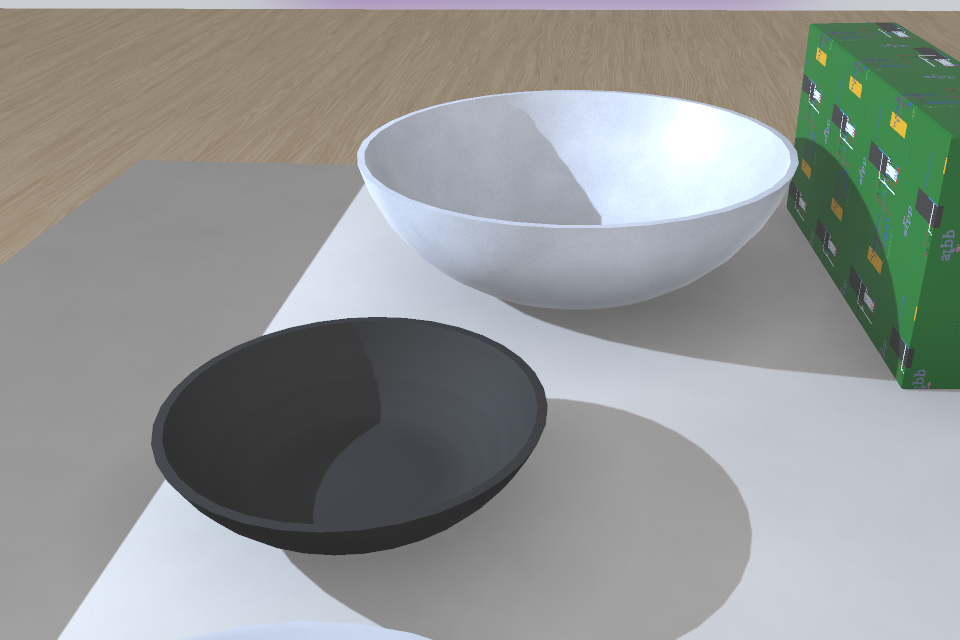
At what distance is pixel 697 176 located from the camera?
1.536 feet

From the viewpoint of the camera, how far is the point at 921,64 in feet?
1.277

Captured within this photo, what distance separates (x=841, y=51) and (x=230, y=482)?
29.8cm

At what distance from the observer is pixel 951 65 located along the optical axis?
1.269ft

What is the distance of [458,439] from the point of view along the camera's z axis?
319 millimetres

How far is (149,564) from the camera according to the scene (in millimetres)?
279

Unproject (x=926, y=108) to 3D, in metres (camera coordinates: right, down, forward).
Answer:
(0.149, -0.071, 0.336)

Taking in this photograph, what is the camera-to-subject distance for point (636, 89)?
337.2cm

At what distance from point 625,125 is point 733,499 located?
0.245 metres

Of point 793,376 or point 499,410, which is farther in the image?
point 793,376

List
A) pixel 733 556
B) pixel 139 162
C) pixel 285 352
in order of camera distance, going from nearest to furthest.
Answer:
1. pixel 733 556
2. pixel 285 352
3. pixel 139 162

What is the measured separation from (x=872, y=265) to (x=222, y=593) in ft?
0.854

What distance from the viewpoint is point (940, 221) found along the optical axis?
322 millimetres

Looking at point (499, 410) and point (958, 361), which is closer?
point (499, 410)

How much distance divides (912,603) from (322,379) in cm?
18.9

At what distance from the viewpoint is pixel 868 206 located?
38.4cm

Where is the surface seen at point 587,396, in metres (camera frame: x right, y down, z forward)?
(0.037, 0.027, 0.351)

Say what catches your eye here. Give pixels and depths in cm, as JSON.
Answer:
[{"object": "box", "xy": [885, 189], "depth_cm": 36.5}]
